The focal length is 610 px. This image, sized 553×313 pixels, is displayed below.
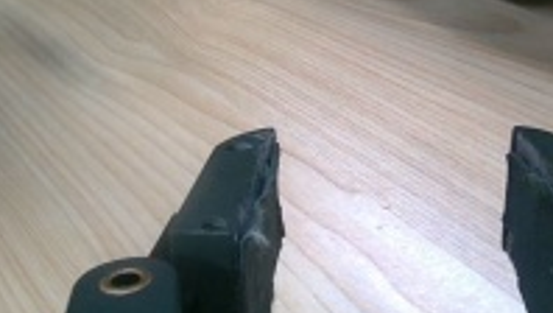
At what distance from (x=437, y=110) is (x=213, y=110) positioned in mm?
96

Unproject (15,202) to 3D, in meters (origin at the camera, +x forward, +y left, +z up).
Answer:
(0.273, 0.110, -0.019)

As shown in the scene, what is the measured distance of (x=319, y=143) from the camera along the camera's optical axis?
9.07 inches

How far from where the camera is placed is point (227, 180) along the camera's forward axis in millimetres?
87

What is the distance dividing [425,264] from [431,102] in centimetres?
6.7

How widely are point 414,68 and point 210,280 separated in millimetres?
181

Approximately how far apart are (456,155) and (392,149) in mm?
23

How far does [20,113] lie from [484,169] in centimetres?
22.6

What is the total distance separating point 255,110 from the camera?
254mm

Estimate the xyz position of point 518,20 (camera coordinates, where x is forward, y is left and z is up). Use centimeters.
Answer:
(23.1, -9.6, 5.4)

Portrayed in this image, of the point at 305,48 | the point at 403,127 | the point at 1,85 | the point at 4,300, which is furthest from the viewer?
the point at 1,85

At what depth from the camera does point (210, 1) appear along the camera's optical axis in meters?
0.314

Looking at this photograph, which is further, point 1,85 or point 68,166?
point 1,85

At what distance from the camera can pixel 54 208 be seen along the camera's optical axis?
10.30 inches

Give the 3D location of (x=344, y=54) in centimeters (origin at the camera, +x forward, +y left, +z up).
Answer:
(25.5, -3.0, 4.3)

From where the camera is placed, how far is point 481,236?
0.183 m

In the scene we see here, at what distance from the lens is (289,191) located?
0.730 feet

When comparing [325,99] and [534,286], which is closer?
[534,286]

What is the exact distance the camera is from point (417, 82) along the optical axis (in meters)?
0.231

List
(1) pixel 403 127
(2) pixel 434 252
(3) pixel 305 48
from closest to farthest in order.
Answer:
1. (2) pixel 434 252
2. (1) pixel 403 127
3. (3) pixel 305 48

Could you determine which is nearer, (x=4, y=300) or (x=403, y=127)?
(x=403, y=127)

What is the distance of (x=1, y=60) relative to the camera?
349mm

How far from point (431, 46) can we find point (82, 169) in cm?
15.6
